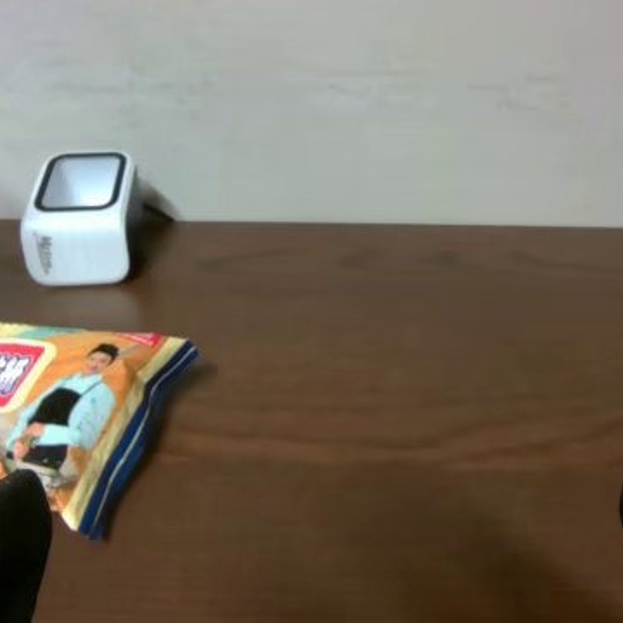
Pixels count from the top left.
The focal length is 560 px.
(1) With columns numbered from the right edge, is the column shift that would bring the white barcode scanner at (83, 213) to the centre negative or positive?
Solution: Negative.
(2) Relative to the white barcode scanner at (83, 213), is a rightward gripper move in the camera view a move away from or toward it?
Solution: Away from.
